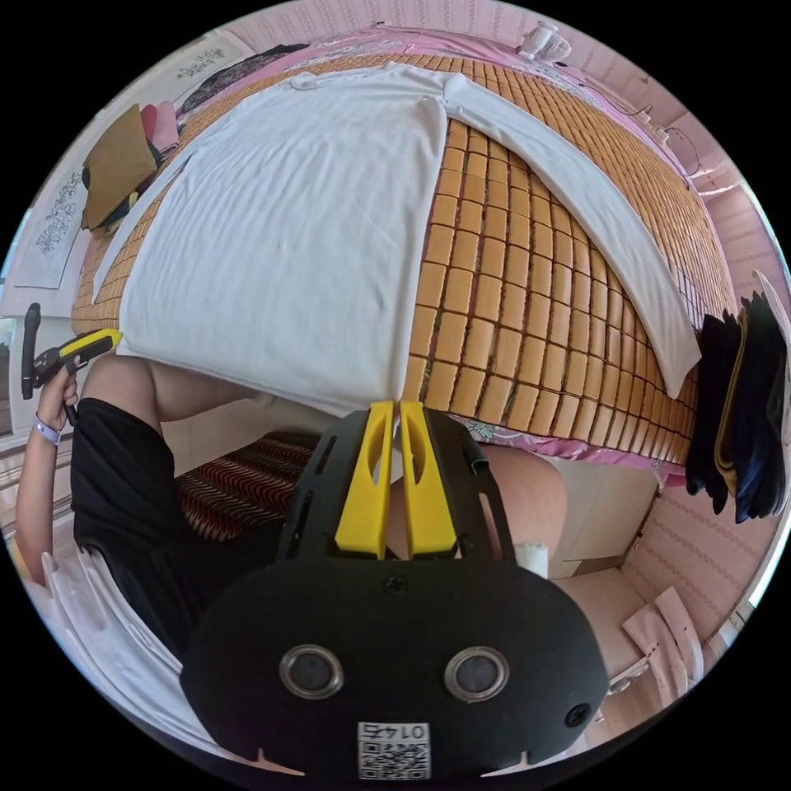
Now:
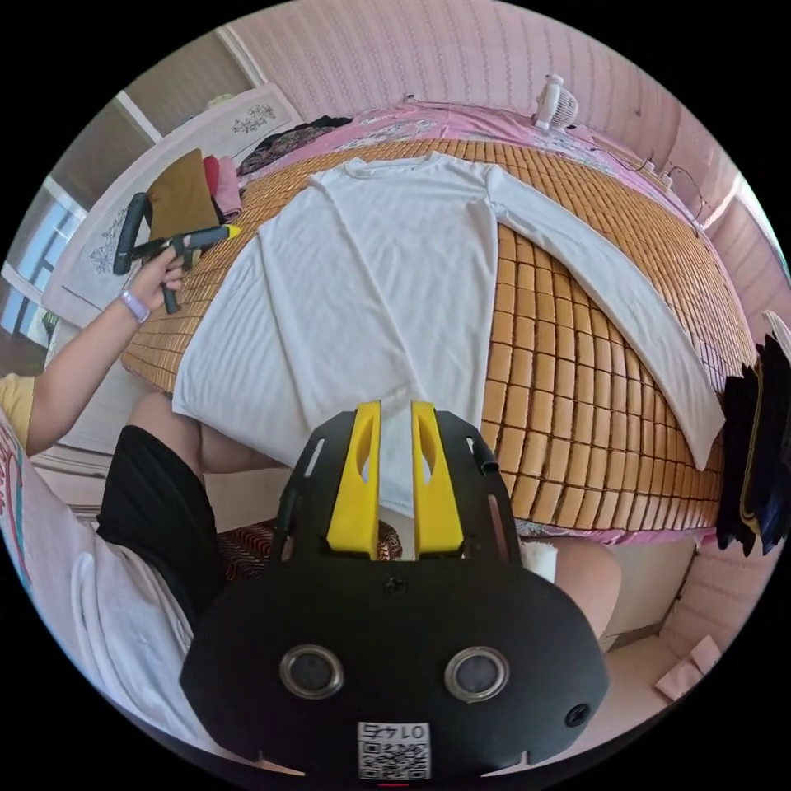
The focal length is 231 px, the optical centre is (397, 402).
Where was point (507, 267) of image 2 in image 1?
[456, 155]
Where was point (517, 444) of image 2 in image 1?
[458, 331]
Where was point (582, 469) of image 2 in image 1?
[535, 365]
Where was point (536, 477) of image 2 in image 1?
[482, 370]
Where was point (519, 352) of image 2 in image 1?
[463, 234]
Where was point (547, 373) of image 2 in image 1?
[496, 258]
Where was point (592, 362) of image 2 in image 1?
[550, 254]
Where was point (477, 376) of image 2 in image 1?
[411, 254]
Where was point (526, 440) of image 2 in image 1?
[469, 327]
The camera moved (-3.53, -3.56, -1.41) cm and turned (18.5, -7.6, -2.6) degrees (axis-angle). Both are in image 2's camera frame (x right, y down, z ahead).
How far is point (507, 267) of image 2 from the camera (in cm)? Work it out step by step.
Match in image 1: (456, 155)
Lens distortion: too large to triangulate
Depth by eye ≈ 23.7 cm
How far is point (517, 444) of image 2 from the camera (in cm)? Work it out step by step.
Match in image 1: (458, 331)
Lens distortion: too large to triangulate
Depth by eye ≈ 19.4 cm
